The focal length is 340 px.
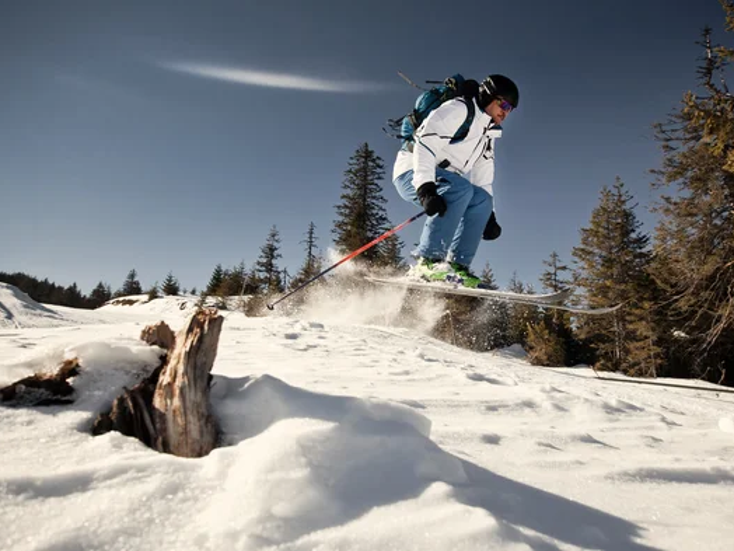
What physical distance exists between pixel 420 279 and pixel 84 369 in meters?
3.89

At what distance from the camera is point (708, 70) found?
38.8 feet

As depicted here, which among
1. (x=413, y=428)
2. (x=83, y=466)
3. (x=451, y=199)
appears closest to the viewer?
(x=83, y=466)

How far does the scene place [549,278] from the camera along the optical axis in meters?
31.8

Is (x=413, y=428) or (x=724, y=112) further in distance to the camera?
(x=724, y=112)

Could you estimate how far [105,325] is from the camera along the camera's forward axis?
532 cm

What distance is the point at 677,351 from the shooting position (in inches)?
634

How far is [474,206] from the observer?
14.7ft

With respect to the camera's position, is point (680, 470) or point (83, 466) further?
point (680, 470)

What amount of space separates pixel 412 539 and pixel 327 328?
544 cm

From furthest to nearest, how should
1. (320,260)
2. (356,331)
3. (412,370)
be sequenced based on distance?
(320,260) > (356,331) > (412,370)

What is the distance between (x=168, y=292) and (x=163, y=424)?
52061 mm

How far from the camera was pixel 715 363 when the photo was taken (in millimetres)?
15759

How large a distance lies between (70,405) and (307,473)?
1.01 metres

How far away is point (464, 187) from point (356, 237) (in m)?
16.5

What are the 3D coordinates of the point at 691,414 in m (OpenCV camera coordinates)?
(3.06, 1.30, 3.28)

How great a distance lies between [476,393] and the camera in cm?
260

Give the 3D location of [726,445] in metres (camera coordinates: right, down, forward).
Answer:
(2.14, 1.01, 2.08)

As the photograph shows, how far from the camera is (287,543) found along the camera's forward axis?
2.45ft

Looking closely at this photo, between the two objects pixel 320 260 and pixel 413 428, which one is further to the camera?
pixel 320 260

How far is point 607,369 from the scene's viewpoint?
1731 cm

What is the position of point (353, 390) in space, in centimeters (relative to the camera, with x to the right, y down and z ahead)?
(-9, 77, 230)

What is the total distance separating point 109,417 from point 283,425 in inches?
25.7
